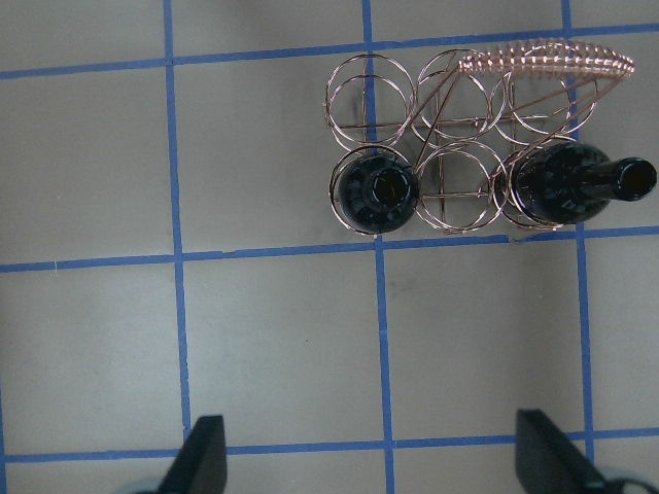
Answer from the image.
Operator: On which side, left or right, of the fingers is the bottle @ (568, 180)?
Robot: right
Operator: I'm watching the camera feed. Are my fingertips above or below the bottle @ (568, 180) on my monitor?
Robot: below
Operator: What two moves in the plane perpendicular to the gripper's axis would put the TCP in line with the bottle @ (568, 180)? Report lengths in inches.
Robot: 7.2 in to the right / 3.6 in up
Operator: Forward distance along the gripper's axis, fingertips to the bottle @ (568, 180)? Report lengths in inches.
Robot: about 9.6 in
